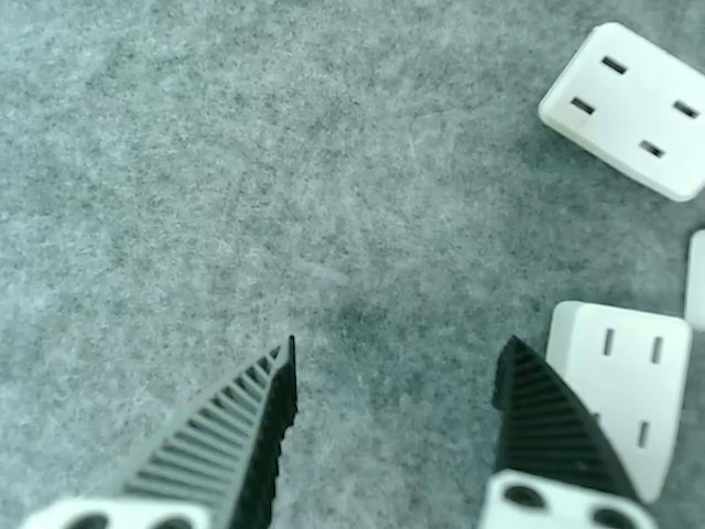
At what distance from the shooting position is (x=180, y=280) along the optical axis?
15.4cm

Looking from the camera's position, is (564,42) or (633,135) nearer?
(633,135)

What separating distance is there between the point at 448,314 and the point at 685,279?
0.238 ft

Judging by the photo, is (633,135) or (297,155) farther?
(297,155)

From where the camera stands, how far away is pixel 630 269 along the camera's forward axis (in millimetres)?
152

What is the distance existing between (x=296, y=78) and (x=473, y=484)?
13.5 cm

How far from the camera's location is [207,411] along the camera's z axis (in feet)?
0.315

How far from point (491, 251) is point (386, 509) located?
82 mm

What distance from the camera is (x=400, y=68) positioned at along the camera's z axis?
6.30 inches

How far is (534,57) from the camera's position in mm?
160

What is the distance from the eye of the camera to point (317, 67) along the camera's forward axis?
16.0 centimetres

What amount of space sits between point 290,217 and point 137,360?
0.208 feet

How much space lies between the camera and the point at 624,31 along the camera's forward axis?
0.131 metres

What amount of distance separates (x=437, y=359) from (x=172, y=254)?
8.8cm

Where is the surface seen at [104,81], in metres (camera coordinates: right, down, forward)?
(-0.079, -0.059, 0.160)

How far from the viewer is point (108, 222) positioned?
156mm

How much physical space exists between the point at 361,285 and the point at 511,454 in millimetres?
79

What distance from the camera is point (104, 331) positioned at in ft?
0.500

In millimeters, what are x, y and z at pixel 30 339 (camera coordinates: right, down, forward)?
(-98, 23, 152)

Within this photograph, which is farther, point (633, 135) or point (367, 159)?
point (367, 159)

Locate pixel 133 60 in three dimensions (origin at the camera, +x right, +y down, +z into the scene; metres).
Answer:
(-0.070, -0.066, 0.161)
